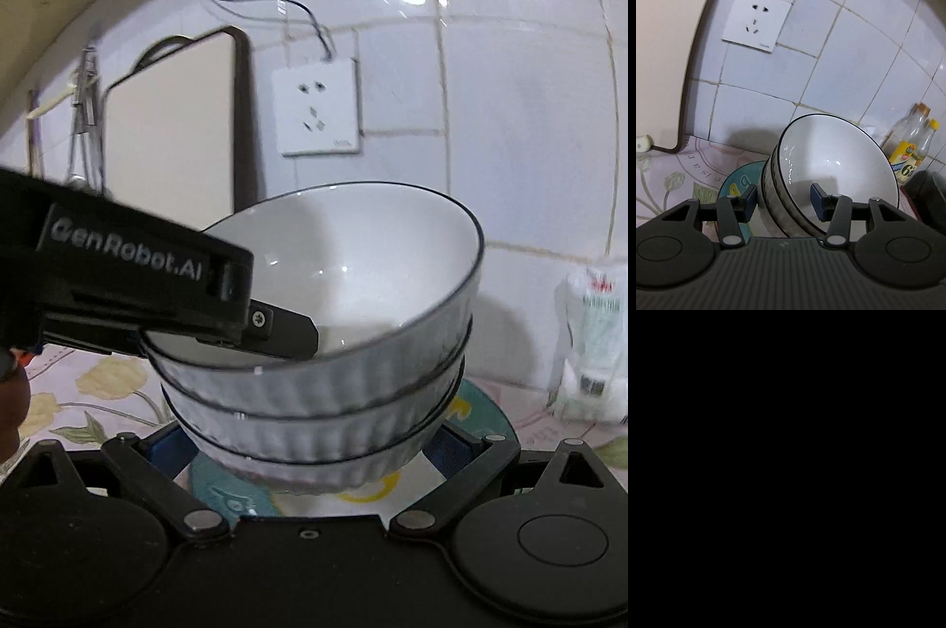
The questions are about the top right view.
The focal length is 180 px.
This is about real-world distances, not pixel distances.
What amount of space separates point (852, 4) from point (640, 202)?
460 millimetres

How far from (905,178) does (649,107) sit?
2.084 ft

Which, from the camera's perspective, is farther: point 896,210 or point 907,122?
point 907,122

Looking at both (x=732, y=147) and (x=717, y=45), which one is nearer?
(x=717, y=45)

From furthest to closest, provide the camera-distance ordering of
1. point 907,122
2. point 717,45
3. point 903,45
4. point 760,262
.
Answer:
point 907,122 > point 903,45 > point 717,45 > point 760,262

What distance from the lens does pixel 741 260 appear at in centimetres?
5.0

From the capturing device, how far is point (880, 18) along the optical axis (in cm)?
22.6

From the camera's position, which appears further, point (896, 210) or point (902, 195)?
point (902, 195)

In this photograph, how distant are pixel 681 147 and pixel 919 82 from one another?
1.776 feet

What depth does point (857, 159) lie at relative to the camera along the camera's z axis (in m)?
0.197

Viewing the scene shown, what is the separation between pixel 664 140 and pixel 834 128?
0.277m

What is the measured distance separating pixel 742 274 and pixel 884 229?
0.057 meters

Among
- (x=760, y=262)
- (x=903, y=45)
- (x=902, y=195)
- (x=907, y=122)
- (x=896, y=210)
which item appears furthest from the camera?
(x=902, y=195)

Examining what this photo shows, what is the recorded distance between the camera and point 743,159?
343 millimetres

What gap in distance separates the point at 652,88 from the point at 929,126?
638 mm

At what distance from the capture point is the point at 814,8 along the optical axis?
0.213m

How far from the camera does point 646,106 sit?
8.56 inches

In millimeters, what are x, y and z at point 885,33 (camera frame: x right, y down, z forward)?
(183, -228, 247)

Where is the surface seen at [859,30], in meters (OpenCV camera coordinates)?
(0.124, -0.218, 0.243)

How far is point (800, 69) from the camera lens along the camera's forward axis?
282 mm

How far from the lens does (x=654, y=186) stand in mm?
213

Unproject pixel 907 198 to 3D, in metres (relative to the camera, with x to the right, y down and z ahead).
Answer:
(0.381, 0.144, 0.479)

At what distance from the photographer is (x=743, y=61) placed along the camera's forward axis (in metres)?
0.258
